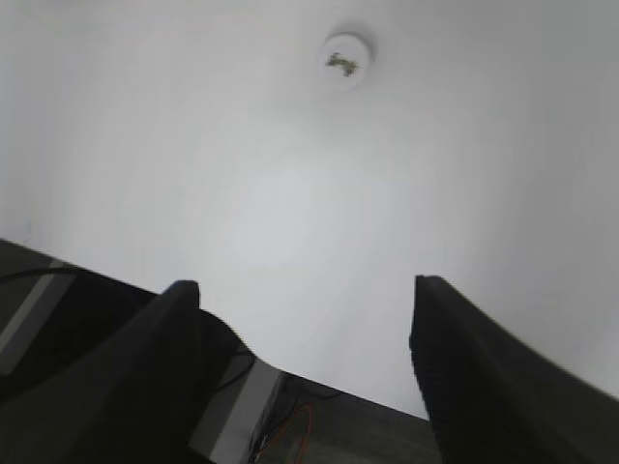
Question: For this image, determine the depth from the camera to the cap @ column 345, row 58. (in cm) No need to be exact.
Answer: ~24cm

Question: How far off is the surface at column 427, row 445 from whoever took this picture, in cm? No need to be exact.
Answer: ~106cm

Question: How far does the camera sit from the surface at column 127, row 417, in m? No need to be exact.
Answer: ~0.08m

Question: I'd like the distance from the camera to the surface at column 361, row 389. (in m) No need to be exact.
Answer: ~0.32m

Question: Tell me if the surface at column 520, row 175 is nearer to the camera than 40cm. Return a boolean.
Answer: true

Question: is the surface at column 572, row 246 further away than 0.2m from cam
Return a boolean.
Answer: true

